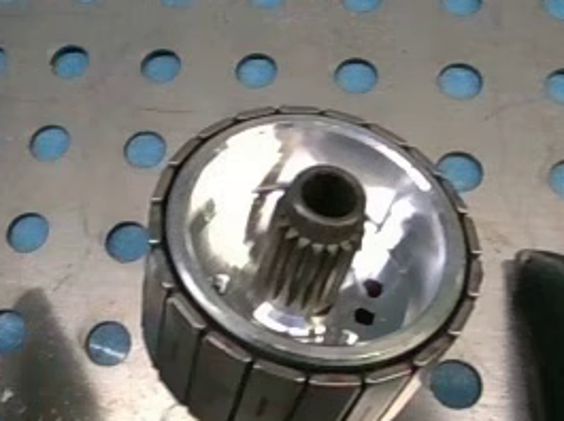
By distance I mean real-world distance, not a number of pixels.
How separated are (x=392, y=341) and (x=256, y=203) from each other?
0.065 feet

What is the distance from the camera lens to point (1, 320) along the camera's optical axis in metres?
0.112

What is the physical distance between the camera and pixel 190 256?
0.088 meters

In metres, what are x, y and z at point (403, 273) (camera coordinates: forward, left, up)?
(0.090, -0.012, -0.007)

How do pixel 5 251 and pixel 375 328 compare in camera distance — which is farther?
pixel 5 251

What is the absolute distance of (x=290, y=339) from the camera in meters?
0.086

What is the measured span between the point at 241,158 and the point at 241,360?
2.2 cm

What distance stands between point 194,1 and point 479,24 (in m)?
0.045

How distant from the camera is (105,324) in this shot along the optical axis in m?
0.111

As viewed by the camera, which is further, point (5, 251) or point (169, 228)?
point (5, 251)

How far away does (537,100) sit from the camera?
13.0cm

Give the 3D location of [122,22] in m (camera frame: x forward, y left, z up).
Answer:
(0.136, 0.026, 0.031)

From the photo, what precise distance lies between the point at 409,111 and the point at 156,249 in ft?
0.177

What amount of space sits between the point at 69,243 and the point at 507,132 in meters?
0.065

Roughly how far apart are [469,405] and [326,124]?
0.040m

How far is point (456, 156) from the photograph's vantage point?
0.126 meters

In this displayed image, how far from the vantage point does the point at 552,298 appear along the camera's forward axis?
0.093 meters

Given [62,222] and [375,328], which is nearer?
[375,328]

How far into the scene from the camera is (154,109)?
0.128 meters

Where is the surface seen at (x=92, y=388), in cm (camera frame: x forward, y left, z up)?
(10.7, 2.4, -2.3)

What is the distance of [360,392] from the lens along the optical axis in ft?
0.290
